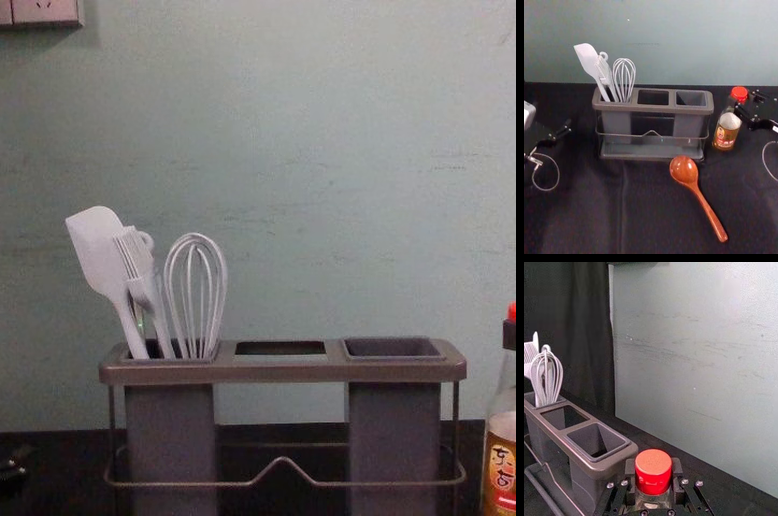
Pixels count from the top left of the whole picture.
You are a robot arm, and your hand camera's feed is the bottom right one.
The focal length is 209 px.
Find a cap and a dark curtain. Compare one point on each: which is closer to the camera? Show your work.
Cap: at (654, 469), depth ~ 13.8 cm
Dark curtain: at (538, 304), depth ~ 78.9 cm
Depths: 13.8 < 78.9
Answer: cap
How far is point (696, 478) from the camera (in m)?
0.403
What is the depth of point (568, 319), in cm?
86.9
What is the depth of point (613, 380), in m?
1.021
